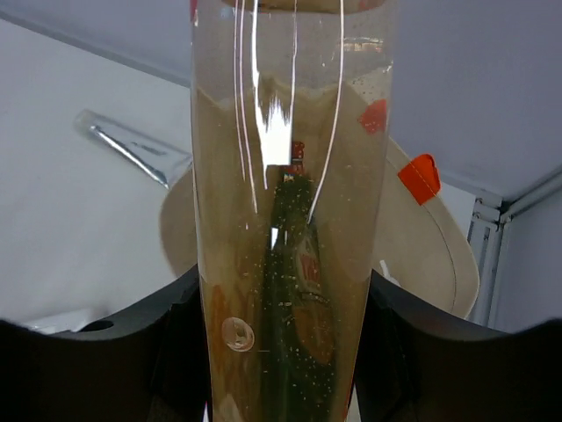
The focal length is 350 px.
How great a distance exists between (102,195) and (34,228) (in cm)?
10.8

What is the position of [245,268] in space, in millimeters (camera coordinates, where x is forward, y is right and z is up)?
(82, -9, -13)

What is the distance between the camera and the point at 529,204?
562 mm

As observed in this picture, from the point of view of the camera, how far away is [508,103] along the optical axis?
1.491 feet

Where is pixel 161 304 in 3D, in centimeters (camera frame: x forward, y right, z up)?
(8.9, -3.2, -2.3)

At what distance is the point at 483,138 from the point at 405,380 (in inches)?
22.02

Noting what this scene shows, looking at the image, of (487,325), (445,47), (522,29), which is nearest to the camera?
(522,29)

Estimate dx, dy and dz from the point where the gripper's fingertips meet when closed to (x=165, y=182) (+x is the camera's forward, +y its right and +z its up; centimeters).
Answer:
(41.0, -19.2, 7.2)

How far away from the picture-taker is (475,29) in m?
0.386

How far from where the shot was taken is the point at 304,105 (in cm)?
8.3

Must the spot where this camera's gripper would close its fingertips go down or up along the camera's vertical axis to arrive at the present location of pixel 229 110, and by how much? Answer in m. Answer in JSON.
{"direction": "up", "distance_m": 0.045}

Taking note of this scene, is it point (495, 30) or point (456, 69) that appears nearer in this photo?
point (495, 30)

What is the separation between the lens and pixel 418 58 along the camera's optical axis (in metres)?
0.446

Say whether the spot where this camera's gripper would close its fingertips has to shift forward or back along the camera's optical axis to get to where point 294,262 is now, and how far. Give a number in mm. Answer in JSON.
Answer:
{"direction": "back", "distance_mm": 67}

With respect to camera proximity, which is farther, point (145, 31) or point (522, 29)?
point (145, 31)

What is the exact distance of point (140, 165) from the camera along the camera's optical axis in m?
0.566

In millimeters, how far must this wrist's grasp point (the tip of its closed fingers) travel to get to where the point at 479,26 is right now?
395

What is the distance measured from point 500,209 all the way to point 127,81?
0.710m

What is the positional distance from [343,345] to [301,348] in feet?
0.040

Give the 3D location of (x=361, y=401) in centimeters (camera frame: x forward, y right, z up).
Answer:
(10.5, 2.4, -5.8)

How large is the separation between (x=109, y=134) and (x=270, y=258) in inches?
23.72

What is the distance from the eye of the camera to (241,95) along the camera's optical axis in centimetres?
8.3

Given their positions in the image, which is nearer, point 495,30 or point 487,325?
point 495,30

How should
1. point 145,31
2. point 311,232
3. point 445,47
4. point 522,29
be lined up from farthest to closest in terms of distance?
point 145,31
point 445,47
point 522,29
point 311,232

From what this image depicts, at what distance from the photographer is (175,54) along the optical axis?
615 mm

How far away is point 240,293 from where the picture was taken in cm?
8.3

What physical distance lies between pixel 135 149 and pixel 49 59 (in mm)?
279
